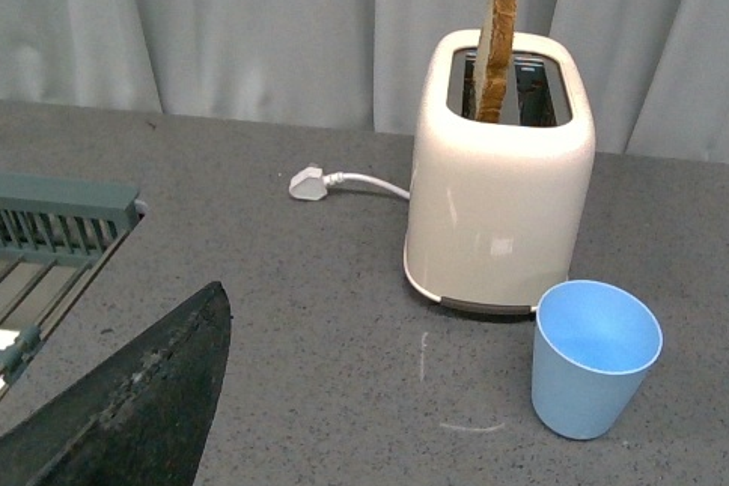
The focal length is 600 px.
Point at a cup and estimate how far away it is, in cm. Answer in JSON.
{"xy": [597, 348], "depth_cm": 42.3}
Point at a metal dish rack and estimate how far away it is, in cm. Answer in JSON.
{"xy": [27, 239], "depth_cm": 60.5}
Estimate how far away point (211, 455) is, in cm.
37.6
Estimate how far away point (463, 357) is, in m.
0.454
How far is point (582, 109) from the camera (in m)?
0.446
